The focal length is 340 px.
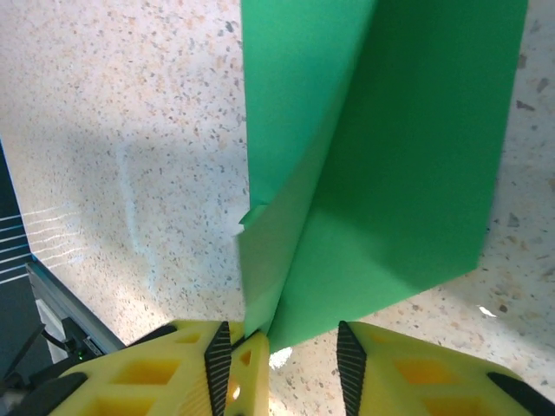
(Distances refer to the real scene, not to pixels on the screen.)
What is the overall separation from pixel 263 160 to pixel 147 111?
9.5 cm

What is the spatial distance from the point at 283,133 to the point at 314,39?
0.035m

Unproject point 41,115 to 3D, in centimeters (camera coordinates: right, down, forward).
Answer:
(-23.8, -9.6, 33.7)

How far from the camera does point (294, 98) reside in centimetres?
12.5

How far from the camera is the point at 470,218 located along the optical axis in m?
0.094

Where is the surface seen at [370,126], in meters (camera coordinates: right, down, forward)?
(0.029, -0.027, 0.106)

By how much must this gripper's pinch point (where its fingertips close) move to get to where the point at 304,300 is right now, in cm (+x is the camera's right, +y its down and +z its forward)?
(1.0, 0.3, 5.0)

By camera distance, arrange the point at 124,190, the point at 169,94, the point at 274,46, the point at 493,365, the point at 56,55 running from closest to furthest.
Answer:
the point at 493,365, the point at 274,46, the point at 169,94, the point at 124,190, the point at 56,55

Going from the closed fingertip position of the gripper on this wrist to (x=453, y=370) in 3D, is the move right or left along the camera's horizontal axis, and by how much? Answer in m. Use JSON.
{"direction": "right", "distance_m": 0.032}

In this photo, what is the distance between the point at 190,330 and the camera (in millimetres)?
82

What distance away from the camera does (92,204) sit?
299 millimetres

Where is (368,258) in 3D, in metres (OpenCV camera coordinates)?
(0.031, 0.016, 0.118)

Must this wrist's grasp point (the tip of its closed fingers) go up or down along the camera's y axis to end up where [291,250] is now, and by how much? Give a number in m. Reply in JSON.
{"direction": "up", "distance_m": 0.019}

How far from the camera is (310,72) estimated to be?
4.62 inches

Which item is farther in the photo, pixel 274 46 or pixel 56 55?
pixel 56 55

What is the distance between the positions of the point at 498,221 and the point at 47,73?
35.5cm

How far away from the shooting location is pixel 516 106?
0.081m

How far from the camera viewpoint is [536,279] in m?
0.087

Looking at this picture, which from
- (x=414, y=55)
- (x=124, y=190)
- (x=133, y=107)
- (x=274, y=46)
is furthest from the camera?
(x=124, y=190)

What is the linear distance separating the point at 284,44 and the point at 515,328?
116mm

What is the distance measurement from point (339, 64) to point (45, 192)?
0.418 metres

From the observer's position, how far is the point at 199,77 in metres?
0.158

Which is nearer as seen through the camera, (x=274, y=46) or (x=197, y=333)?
(x=197, y=333)

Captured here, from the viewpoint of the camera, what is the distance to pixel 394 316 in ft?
0.391

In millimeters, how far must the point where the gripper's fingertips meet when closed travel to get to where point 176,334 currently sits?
29

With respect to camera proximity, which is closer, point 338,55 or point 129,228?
point 338,55
